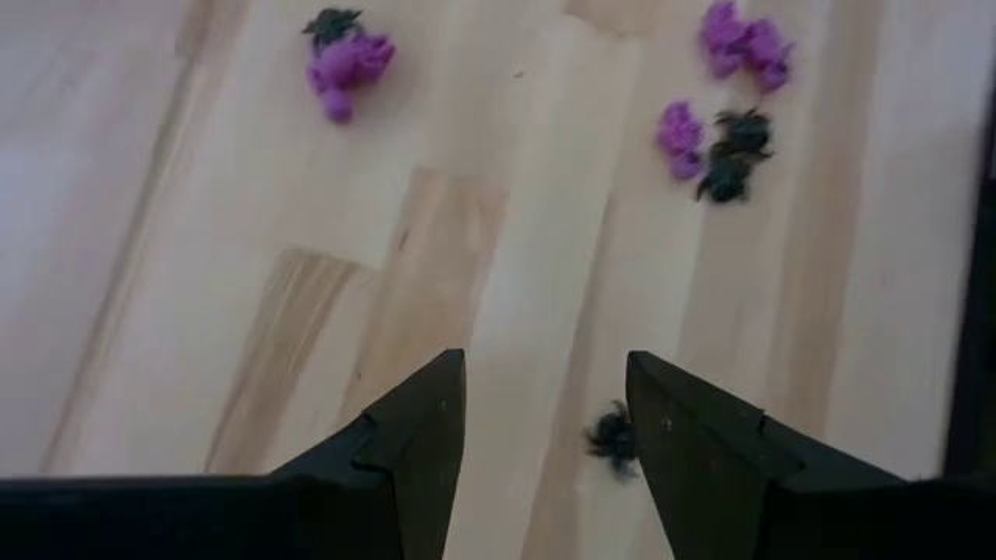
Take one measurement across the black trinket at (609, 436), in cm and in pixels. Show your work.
Physical size: about 2.8 cm
Opposite edges: (605, 413), (617, 477)
Apparent size = sqrt((617 - 605)^2 + (477 - 413)^2) = 65 px
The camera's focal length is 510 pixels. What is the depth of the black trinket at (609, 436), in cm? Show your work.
Distance from the camera = focal length * physical size / apparent size = 510 * 2.8 / 65 = 22.0 cm
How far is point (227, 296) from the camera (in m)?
0.20
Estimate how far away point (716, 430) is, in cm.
7.1
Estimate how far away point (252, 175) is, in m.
0.21
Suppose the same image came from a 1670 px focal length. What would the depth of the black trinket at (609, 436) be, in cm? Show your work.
Distance from the camera = focal length * physical size / apparent size = 1670 * 2.8 / 65 = 71.9 cm
